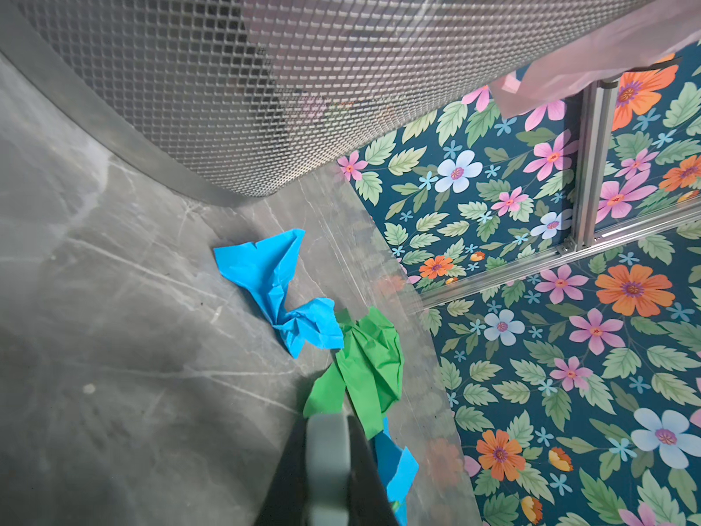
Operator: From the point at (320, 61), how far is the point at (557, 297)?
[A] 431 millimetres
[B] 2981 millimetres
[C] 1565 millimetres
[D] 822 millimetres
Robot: D
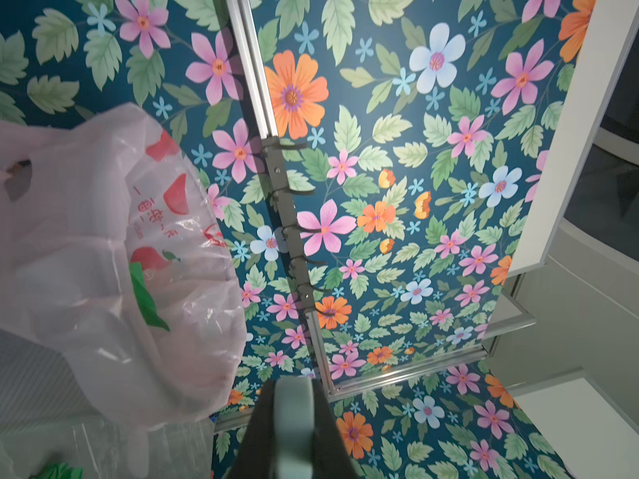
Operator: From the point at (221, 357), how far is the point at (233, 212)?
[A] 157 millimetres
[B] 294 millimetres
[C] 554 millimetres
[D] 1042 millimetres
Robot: B
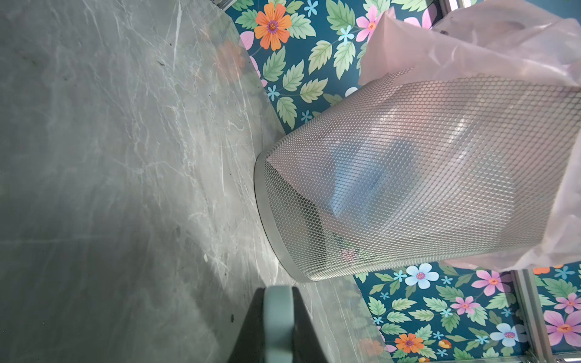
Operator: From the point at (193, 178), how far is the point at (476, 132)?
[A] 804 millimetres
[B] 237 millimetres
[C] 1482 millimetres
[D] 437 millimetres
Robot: B
